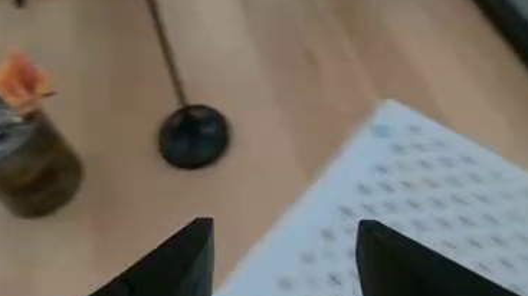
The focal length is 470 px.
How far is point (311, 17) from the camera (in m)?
0.510
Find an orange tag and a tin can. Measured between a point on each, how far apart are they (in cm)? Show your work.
Orange tag: pixel (20, 82), depth ≈ 35.8 cm
Tin can: pixel (7, 147), depth ≈ 33.9 cm
Offset across the image ≈ 5.0 cm
Depth offset = 35.8 - 33.9 = 1.9 cm
Distance = √(offset across the image² + depth offset²) = √(5.0² + 1.9²) = 5.3 cm
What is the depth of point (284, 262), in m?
0.224
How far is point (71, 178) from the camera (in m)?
0.404
